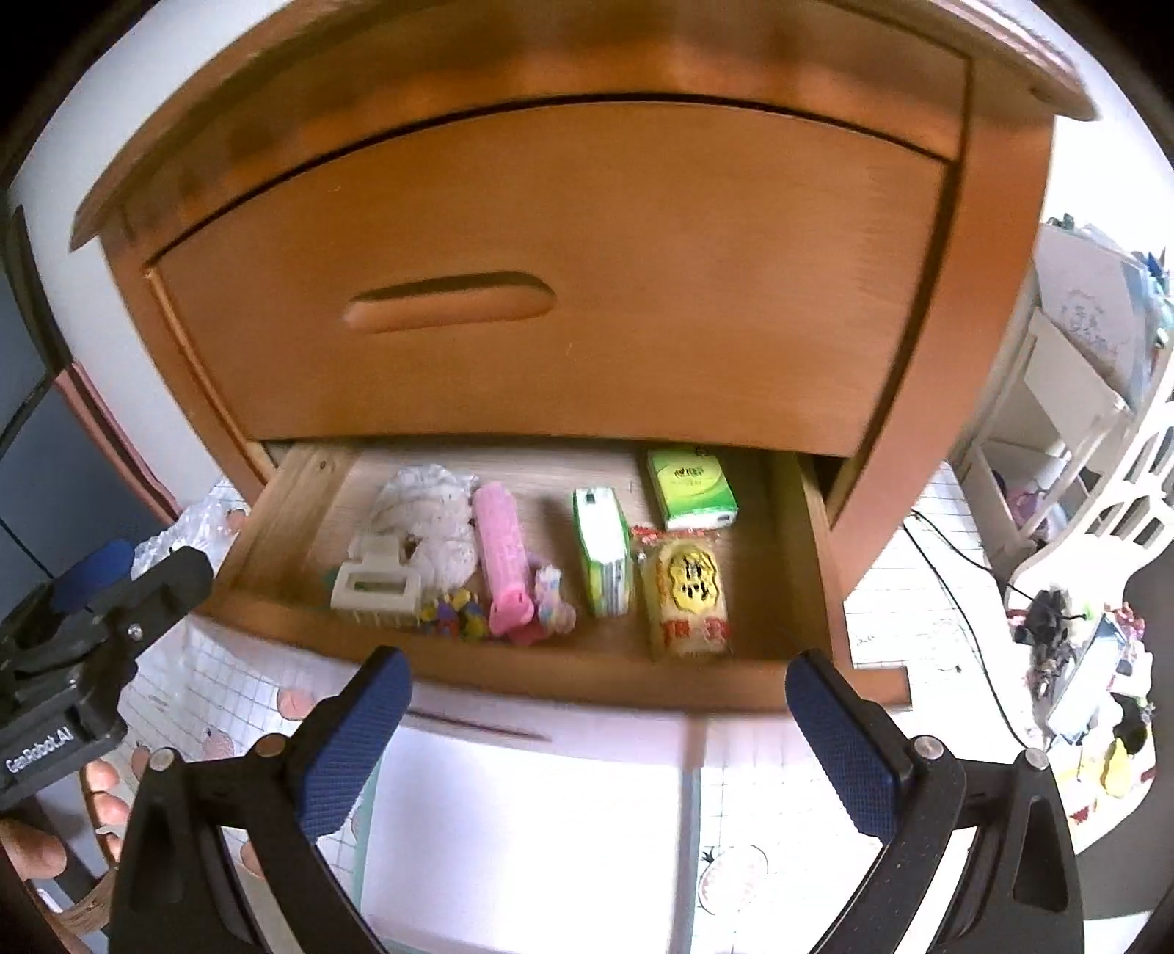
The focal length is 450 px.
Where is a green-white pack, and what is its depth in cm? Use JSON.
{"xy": [602, 558], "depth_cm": 20.9}
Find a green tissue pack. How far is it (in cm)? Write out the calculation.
Pixel: (690, 489)
Endpoints: (654, 490), (730, 488)
Size in pixels = sqrt((730 - 654)^2 + (490 - 488)^2) = 76 px
Real size ≈ 5.0 cm
Depth = focal length * real size / size in pixels = 450 * 5.0 / 76 = 29.6 cm
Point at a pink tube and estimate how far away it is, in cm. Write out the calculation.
Pixel: (500, 558)
Endpoints: (480, 560), (526, 552)
Size in pixels = sqrt((526 - 480)^2 + (560 - 552)^2) = 47 px
Real size ≈ 2.7 cm
Depth = focal length * real size / size in pixels = 450 * 2.7 / 47 = 25.9 cm
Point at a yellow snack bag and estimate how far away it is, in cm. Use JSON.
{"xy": [687, 595], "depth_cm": 23.3}
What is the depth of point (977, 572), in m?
0.430
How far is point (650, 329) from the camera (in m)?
0.161
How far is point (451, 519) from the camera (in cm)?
26.9
